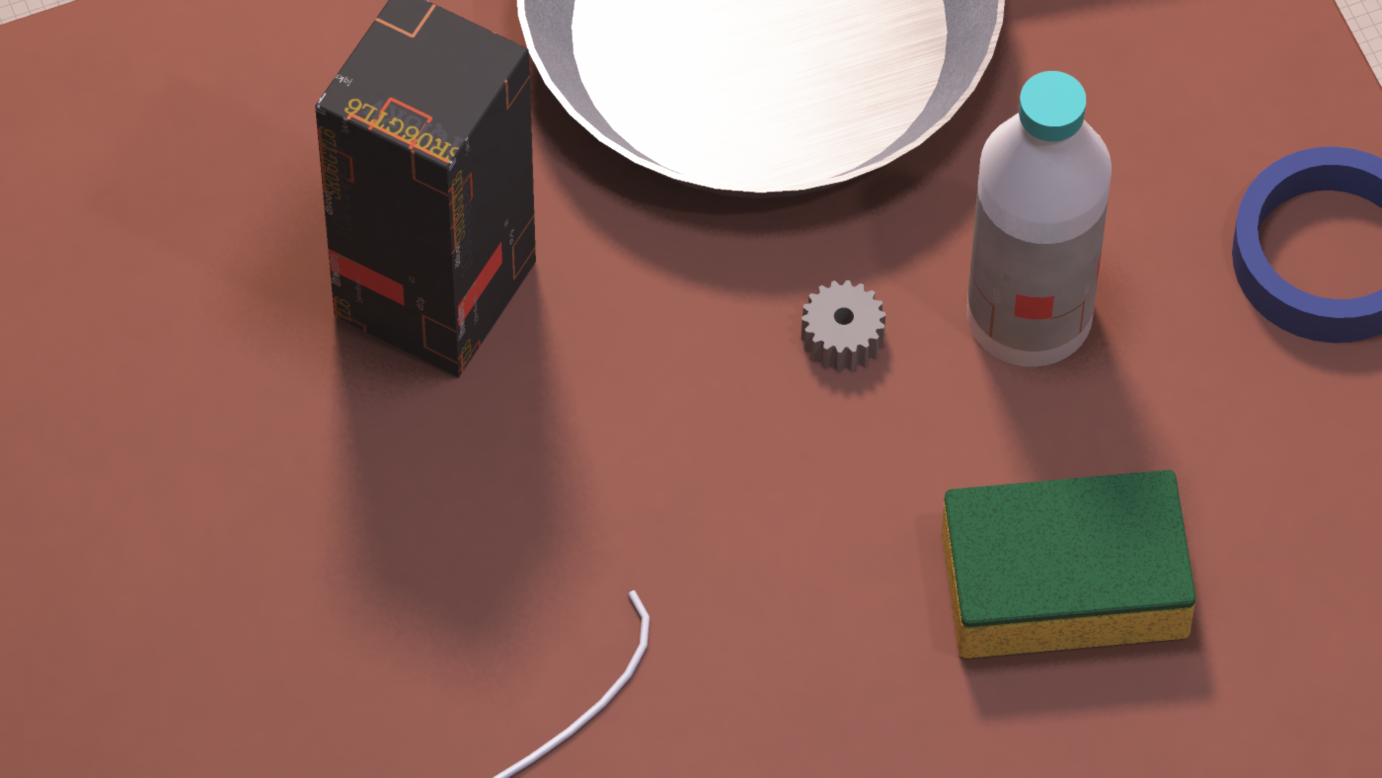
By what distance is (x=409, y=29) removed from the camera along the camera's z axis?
2727 millimetres

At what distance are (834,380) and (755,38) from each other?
0.643ft

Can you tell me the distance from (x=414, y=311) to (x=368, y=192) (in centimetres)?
9.4

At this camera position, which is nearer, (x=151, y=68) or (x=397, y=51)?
(x=397, y=51)

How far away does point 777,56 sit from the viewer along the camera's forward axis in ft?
9.66

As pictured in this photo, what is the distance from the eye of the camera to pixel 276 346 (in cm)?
286.5

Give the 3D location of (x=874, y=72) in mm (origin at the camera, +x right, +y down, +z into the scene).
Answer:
(90, -156, 2939)

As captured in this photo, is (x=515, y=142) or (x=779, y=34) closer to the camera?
(x=515, y=142)

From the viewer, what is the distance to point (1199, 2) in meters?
2.97

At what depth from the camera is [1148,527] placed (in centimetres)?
277.5

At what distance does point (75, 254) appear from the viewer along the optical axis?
2889 mm

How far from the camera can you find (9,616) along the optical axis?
2.79m

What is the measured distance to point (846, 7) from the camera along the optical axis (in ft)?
9.71

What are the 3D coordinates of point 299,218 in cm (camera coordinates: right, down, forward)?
(-19.1, -8.3, 290.0)

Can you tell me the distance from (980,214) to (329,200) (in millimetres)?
304

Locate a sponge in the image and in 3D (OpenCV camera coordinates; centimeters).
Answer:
[1067,564], at (17.5, 8.1, 276.5)

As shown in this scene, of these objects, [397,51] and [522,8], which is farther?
[522,8]

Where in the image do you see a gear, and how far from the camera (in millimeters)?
(843, 326), 2850 millimeters

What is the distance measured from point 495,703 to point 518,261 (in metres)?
0.23
